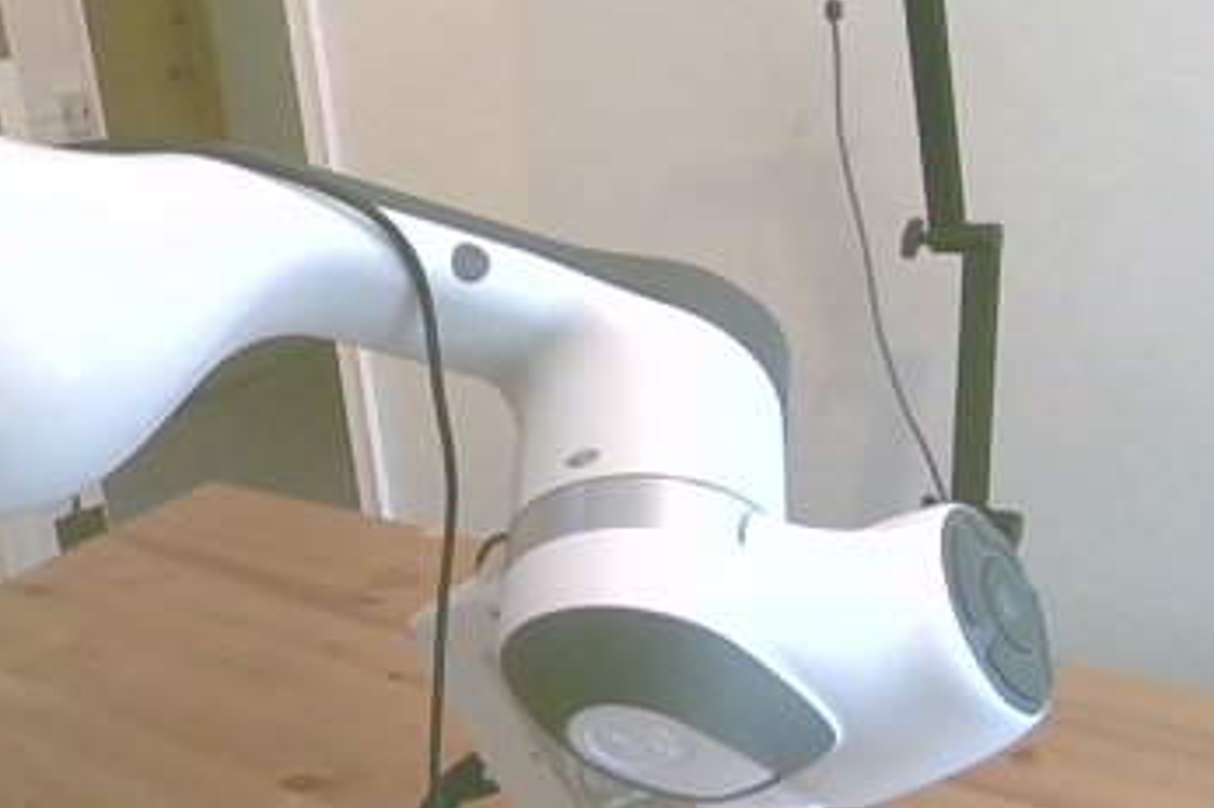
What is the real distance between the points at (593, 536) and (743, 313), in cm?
11.2
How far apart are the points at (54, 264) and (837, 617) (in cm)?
25.3
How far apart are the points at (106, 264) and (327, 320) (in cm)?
11.8
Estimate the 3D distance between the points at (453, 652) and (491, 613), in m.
0.035
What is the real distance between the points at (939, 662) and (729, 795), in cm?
8.2
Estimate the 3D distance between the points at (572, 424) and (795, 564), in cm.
8.5
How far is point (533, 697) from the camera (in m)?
0.435
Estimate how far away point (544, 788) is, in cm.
58.9
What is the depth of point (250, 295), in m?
0.418
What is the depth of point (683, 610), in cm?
41.2
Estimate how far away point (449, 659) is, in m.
0.604
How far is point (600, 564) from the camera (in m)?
0.423
